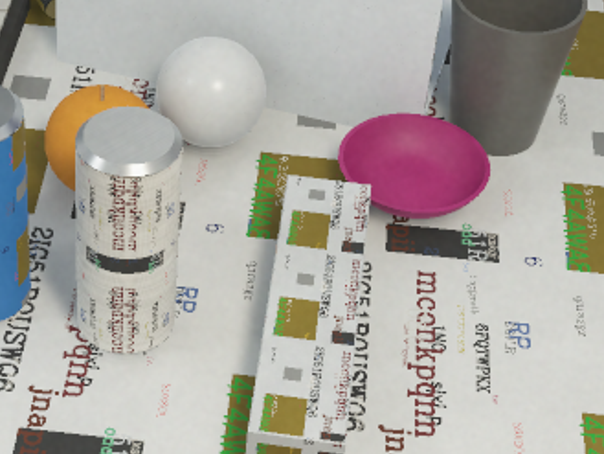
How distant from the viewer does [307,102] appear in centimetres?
103.7

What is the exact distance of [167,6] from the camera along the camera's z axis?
39.97 inches

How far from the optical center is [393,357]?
2.953 ft

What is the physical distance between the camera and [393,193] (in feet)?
3.253

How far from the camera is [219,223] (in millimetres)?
966

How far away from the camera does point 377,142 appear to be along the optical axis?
1.013 m
